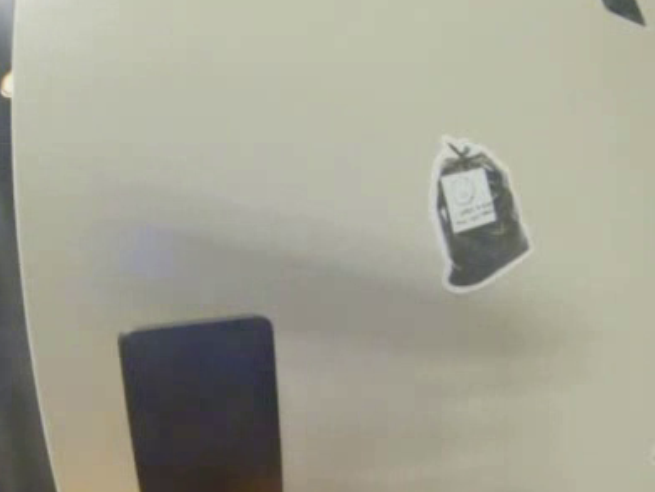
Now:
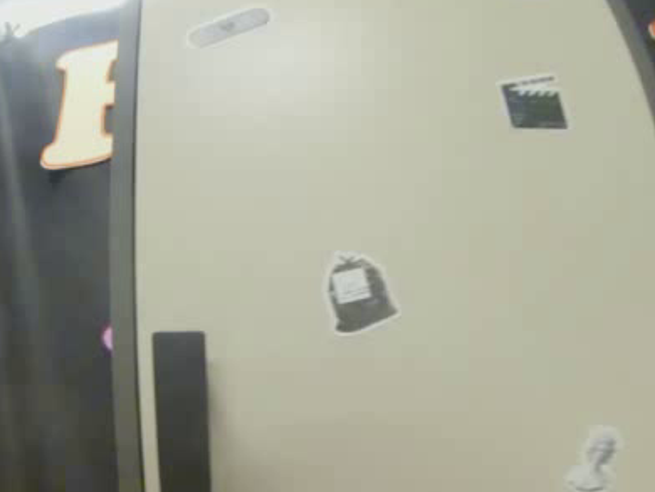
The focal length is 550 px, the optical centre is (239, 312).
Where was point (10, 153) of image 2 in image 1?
out of view
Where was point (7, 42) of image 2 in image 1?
out of view
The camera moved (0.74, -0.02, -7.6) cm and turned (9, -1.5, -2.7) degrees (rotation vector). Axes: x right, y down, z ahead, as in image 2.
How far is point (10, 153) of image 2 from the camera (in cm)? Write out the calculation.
Match in image 1: out of view, so can't triangulate
Estimated depth ≈ 95.8 cm
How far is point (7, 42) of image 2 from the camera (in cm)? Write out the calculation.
Match in image 1: out of view, so can't triangulate
Estimated depth ≈ 100.6 cm
